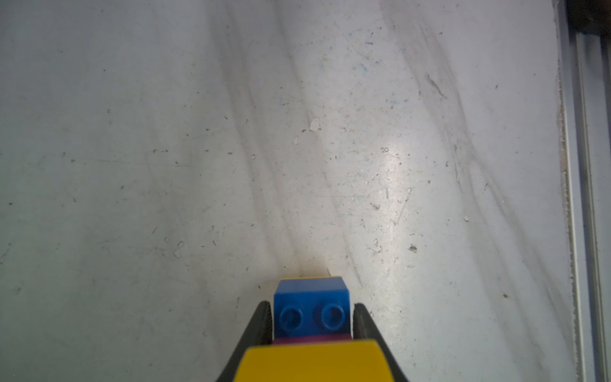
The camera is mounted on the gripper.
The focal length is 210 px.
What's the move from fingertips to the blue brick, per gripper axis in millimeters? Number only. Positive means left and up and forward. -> [+2, +8, -1]
